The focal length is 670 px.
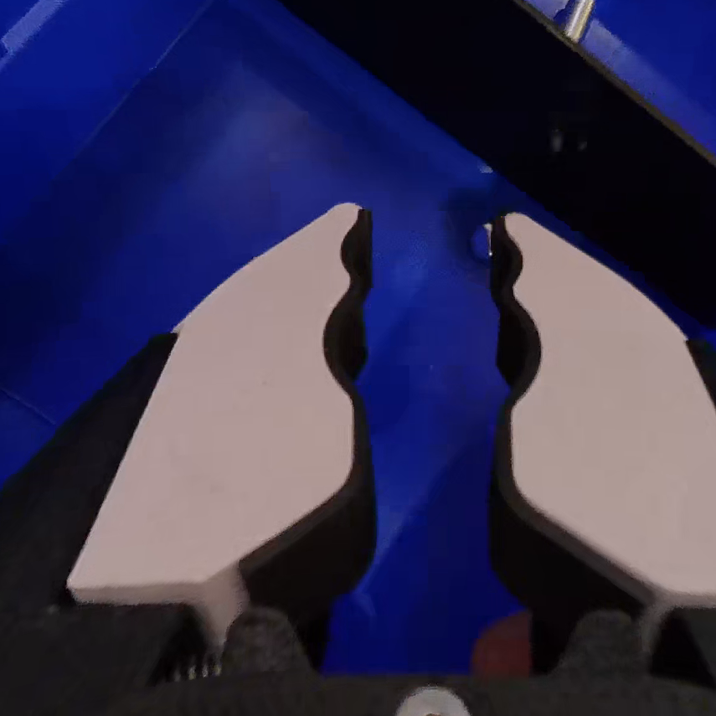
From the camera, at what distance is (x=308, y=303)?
102 mm

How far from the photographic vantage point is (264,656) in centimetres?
6.3

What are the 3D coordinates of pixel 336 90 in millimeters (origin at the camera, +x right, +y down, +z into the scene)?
(-6, -81, 193)

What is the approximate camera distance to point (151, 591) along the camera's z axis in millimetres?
70

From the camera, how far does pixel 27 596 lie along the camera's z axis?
0.07 m

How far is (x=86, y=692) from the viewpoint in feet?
0.21

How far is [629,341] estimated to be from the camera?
91mm

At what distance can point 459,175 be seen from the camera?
7.83 inches

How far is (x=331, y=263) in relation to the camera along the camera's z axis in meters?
0.11

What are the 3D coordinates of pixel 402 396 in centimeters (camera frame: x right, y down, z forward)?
(1.4, 0.9, 20.1)

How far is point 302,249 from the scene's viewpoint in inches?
4.45

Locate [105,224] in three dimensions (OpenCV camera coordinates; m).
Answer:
(-0.067, -0.038, 0.187)
